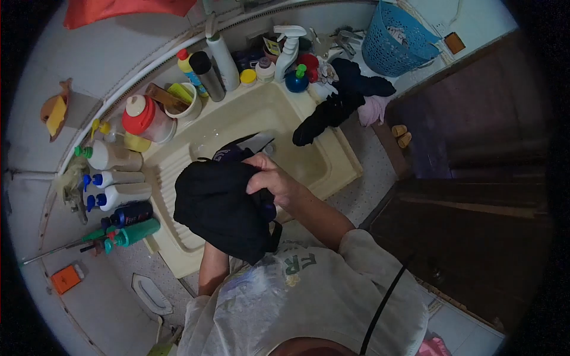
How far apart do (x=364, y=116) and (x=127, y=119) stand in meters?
0.874

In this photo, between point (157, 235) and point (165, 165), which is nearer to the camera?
point (157, 235)

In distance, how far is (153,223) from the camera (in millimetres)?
502

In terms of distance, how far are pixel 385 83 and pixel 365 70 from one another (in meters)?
0.200

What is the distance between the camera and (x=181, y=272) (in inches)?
21.37

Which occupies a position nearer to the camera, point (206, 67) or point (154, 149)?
point (206, 67)

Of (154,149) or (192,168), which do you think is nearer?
(192,168)

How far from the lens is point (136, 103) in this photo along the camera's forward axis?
0.356 m

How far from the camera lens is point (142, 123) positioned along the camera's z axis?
1.263ft

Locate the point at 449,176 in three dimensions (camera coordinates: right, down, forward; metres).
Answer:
(1.883, 0.025, 1.397)

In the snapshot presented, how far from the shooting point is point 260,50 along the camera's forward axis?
1.651 feet

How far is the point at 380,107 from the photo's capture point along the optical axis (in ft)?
2.193

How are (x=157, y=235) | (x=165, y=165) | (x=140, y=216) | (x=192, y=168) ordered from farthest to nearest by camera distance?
(x=165, y=165)
(x=157, y=235)
(x=140, y=216)
(x=192, y=168)

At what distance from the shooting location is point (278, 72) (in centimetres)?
52.6

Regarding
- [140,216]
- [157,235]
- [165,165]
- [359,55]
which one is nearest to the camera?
[140,216]

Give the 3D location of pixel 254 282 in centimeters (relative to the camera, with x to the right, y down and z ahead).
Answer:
(-4.4, 17.8, 25.9)

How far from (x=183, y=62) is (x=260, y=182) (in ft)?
1.268

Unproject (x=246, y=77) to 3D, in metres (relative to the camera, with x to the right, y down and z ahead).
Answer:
(-0.122, -0.337, 0.565)

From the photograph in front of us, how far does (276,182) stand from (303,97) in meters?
0.445

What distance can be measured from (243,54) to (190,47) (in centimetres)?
17.9

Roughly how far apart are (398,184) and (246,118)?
138.2 centimetres

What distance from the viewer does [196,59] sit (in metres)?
0.356

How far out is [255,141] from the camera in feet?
1.808
